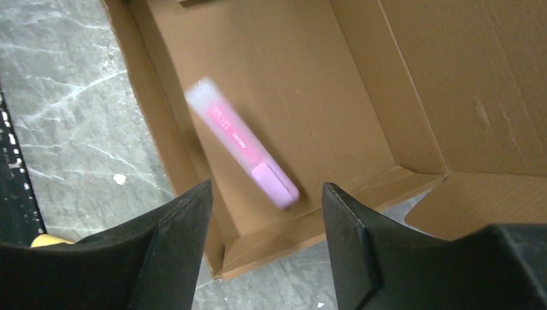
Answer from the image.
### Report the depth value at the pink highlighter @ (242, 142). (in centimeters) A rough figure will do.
Relative to the camera, the pink highlighter @ (242, 142) sits at a depth of 24 cm.

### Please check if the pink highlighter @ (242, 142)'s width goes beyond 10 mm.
Yes.

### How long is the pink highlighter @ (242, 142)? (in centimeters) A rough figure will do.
Based on the photo, the length of the pink highlighter @ (242, 142) is estimated at 14 cm.

